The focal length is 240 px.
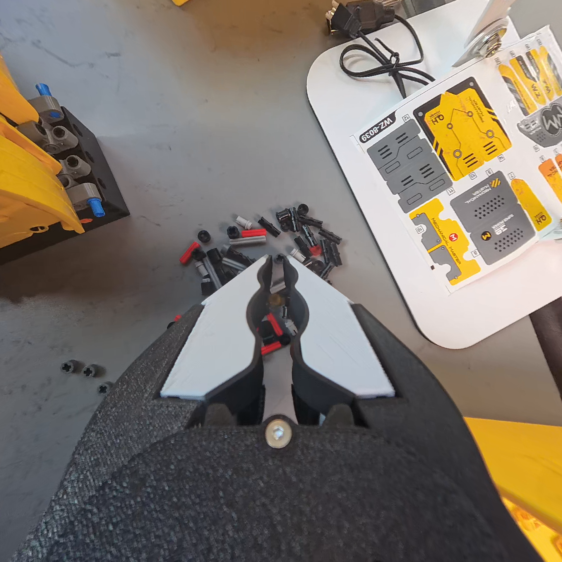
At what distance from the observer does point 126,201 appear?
0.151 metres

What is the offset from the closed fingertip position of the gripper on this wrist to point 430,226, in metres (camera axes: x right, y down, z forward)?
(0.102, -0.023, 0.009)

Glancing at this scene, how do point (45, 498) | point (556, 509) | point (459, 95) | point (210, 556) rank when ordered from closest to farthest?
point (210, 556)
point (556, 509)
point (45, 498)
point (459, 95)

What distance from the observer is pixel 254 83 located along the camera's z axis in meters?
0.162

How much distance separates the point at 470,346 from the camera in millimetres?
167

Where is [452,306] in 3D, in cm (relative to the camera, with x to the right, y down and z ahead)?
(11.9, 1.8, 16.3)

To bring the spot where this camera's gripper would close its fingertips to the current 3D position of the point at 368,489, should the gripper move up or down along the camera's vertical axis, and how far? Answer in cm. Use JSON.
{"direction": "down", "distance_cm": 5.3}

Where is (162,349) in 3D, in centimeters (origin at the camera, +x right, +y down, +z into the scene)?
(-3.8, 2.2, 7.5)

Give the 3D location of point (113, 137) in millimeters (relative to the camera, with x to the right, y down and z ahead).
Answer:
(-108, -93, 152)

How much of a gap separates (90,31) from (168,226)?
137mm

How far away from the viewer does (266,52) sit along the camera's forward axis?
0.164 m

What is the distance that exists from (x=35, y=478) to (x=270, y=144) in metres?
0.252

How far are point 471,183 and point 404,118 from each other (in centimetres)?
6.3

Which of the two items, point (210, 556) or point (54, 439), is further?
point (54, 439)

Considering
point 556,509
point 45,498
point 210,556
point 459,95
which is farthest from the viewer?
point 459,95

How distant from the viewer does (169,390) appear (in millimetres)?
64

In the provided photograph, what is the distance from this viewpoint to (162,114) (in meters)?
0.156

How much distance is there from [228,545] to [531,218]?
235 millimetres

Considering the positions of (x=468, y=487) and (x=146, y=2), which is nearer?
(x=468, y=487)

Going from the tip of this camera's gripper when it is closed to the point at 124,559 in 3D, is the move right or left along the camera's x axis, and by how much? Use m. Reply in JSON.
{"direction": "left", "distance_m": 0.024}

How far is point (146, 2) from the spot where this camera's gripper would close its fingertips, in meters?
0.194

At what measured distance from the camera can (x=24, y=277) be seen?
144mm

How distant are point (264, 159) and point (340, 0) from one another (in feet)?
0.430

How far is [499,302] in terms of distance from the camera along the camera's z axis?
6.52 inches

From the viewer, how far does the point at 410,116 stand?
0.516 ft

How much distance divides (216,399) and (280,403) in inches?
4.11
